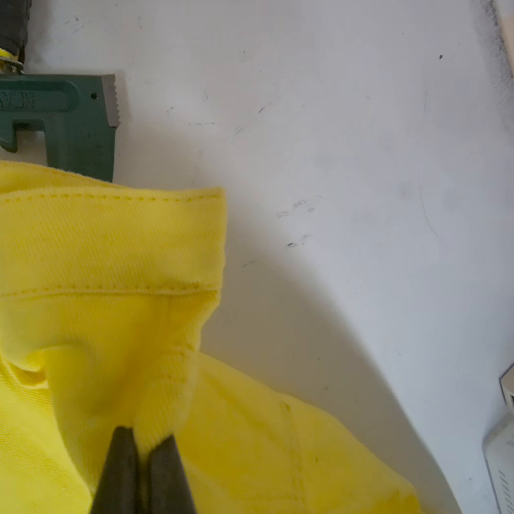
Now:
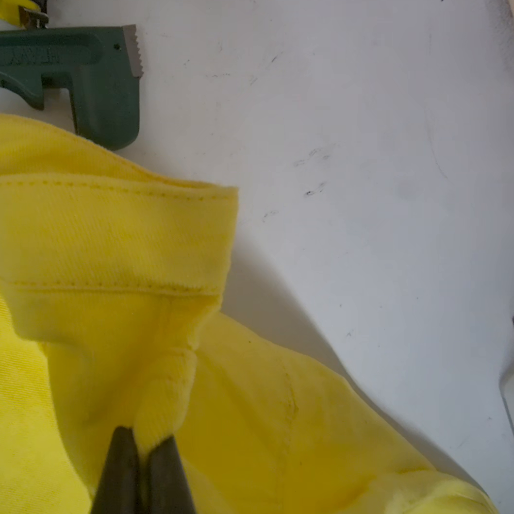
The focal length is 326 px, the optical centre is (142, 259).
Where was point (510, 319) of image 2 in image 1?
[497, 379]
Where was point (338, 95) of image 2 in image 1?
[327, 148]
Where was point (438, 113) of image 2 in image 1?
[430, 169]
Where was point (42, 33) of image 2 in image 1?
[17, 79]
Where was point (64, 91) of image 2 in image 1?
[40, 134]
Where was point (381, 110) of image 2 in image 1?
[371, 164]
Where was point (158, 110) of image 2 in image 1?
[137, 156]
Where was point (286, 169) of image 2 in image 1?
[268, 219]
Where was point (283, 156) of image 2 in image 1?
[265, 206]
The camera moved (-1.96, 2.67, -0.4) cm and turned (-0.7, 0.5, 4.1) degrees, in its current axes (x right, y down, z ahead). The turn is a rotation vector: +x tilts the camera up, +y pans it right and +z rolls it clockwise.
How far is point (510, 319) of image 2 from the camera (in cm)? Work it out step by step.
Match in image 1: (497, 379)
Lens distortion: small, but non-square pixels can throw off triangulation
Depth by eye ≈ 35.9 cm
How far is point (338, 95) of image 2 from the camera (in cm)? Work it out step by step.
Match in image 1: (327, 148)
Lens distortion: small, but non-square pixels can throw off triangulation
Depth by eye ≈ 25.3 cm
